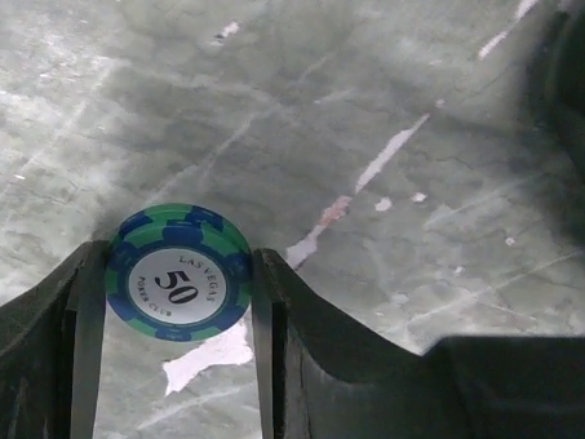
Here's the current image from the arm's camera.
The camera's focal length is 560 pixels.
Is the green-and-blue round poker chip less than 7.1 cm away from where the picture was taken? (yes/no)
no

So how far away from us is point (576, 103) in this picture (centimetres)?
~10.4 cm

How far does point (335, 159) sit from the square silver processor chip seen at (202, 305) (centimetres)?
There isn't a square silver processor chip in this view.

